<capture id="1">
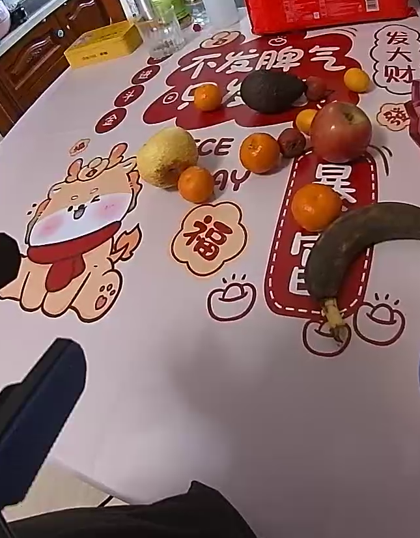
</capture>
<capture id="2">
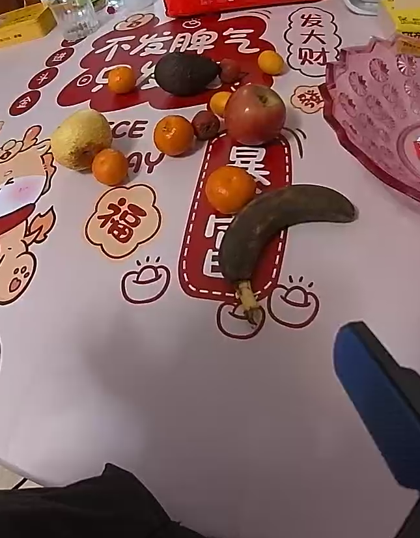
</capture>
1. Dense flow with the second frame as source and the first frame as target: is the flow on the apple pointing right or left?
Right
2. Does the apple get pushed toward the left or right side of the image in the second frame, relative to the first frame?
Left
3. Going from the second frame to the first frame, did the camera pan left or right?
Left
